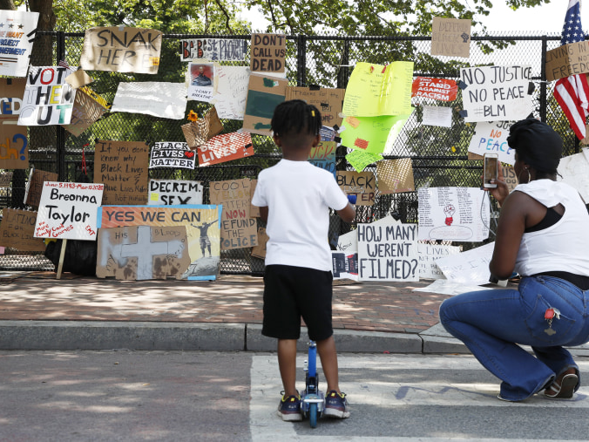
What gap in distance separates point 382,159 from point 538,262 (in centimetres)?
488

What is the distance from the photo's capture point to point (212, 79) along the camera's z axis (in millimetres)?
8562

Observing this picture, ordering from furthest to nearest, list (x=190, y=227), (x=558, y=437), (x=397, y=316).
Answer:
(x=190, y=227), (x=397, y=316), (x=558, y=437)

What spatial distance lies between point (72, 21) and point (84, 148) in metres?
15.5

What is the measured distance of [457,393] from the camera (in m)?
4.36

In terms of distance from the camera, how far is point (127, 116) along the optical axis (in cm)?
876

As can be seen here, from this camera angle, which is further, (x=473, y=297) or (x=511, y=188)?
(x=511, y=188)

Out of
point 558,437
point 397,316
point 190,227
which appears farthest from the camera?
point 190,227

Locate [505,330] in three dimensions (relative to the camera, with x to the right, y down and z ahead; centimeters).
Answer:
(116, 60, 392)

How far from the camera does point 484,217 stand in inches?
343

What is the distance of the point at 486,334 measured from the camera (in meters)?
4.04

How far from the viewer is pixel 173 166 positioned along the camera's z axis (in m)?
8.64

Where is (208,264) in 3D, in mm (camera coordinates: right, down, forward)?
(-1019, 517, 8515)

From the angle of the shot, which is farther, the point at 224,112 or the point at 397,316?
the point at 224,112

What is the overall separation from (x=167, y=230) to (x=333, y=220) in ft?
6.66

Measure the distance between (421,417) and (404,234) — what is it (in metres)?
4.93

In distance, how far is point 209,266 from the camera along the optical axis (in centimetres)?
852

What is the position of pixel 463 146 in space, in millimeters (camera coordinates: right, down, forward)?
(2086, -922, 8805)

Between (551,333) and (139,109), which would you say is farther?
(139,109)

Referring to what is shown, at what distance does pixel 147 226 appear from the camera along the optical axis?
841 centimetres

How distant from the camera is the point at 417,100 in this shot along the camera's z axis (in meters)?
8.58

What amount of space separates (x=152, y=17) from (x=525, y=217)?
2695 centimetres

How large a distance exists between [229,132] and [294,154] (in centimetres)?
519
